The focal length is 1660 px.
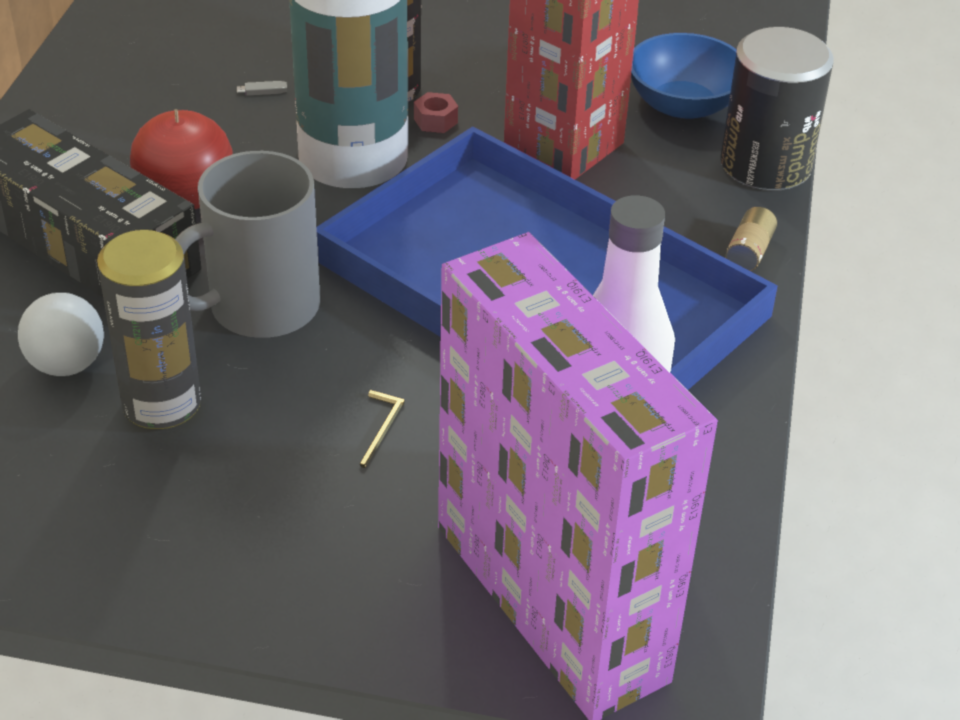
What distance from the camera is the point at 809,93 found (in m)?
1.26

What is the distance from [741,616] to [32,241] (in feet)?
1.94

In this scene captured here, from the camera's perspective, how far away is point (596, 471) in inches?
32.68

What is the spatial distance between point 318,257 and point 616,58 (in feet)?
0.92

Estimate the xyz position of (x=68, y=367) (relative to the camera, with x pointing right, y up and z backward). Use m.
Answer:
(-0.278, -0.005, -1.121)

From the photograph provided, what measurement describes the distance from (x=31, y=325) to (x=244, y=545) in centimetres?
21.9

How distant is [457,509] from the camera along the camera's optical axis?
101.3 centimetres

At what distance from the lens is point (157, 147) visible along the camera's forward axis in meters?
1.24

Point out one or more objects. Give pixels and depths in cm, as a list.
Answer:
- mug (258, 251): 112.7 cm
- battery (751, 238): 123.7 cm

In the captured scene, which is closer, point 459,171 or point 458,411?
point 458,411

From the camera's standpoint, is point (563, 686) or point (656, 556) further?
point (563, 686)

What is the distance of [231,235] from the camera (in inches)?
44.13

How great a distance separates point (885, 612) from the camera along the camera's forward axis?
2.20 meters

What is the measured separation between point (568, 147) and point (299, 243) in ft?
0.88

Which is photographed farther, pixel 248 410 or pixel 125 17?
pixel 125 17

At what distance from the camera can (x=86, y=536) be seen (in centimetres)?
104.1

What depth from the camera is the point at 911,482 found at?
2375 millimetres

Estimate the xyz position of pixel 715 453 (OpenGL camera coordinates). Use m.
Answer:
(0.157, -0.062, -1.108)
